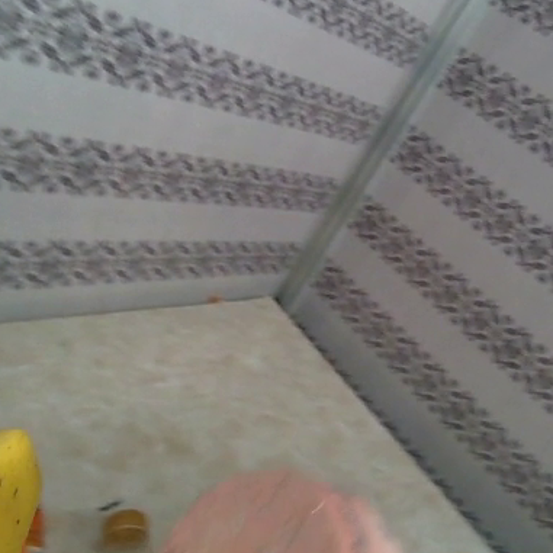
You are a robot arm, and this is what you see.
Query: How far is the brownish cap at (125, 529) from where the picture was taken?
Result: 48.6 cm
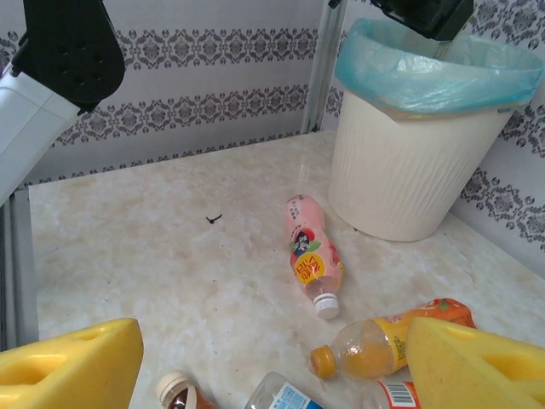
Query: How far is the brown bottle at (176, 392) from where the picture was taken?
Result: 32.6 cm
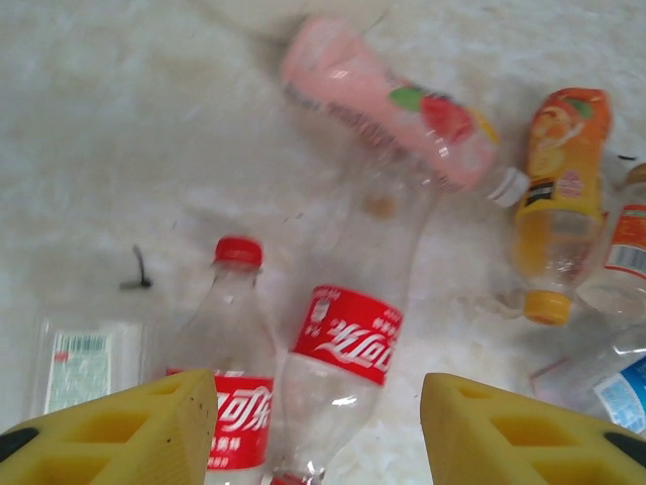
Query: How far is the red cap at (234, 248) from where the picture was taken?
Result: 24.4 cm
